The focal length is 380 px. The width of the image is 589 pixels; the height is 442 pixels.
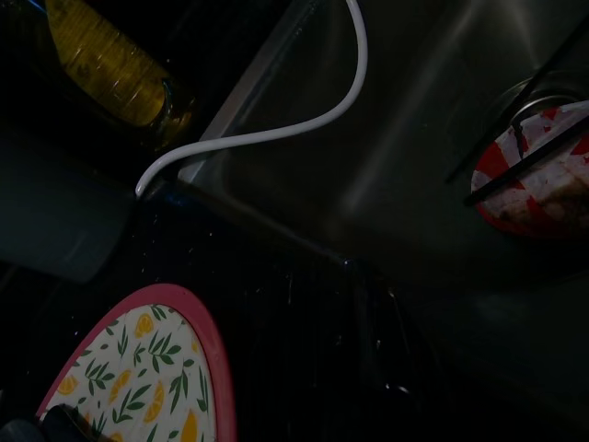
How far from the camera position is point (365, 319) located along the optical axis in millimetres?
77

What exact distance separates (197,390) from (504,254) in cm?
28.4

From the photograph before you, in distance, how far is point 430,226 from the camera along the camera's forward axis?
381mm

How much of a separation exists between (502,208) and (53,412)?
1.173 ft

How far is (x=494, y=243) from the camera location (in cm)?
33.2

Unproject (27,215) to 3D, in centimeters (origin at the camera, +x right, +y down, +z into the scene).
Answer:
(-21.3, -0.2, 28.2)

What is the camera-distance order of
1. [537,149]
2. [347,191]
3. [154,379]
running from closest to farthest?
1. [154,379]
2. [537,149]
3. [347,191]

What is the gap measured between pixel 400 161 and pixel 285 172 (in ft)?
0.48

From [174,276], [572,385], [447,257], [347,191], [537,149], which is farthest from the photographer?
[347,191]

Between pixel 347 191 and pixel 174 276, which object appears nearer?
pixel 174 276

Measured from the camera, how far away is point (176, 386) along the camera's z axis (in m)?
0.17

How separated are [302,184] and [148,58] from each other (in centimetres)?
20.1

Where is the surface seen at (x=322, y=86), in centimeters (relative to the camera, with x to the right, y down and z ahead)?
(2.7, -14.4, 40.0)

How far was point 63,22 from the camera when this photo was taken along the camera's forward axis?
314 mm

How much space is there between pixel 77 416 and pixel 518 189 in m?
0.35

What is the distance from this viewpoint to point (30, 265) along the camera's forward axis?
1.027 ft

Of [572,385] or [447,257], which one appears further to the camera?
[447,257]

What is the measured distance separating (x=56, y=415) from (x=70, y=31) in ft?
1.01

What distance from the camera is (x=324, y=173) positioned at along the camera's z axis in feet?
1.38

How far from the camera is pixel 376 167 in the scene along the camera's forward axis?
0.44 metres

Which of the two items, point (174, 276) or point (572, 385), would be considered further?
point (174, 276)

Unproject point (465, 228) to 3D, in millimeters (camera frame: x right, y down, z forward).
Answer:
(164, 11, 359)

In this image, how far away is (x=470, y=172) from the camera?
0.39m
